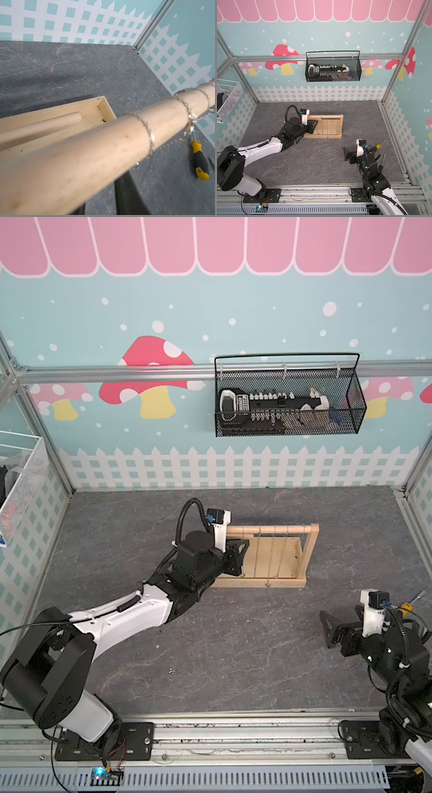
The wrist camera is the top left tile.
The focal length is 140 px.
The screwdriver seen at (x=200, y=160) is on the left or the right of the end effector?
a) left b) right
b
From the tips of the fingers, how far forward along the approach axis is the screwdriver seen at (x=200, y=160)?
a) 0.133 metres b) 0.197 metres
b
